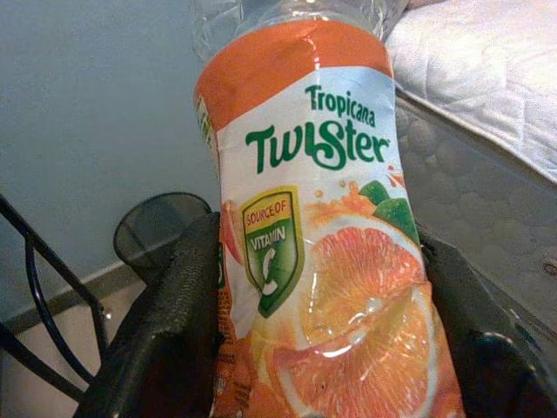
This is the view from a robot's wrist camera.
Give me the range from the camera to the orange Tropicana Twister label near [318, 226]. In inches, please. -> The range from the camera to the orange Tropicana Twister label near [318, 226] is 2.5 in.
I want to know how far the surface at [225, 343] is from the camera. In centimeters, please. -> The estimated depth of the surface at [225, 343] from the camera is 7.0 cm.
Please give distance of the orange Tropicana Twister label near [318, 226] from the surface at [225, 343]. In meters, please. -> Between the orange Tropicana Twister label near [318, 226] and the surface at [225, 343], the distance is 0.030 m.
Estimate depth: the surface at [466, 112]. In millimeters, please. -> Seen from the camera, the surface at [466, 112] lies at a depth of 571 mm.
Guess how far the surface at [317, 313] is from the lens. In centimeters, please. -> From the viewpoint of this photo, the surface at [317, 313] is 6.1 cm away.
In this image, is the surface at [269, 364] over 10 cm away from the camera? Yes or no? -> no
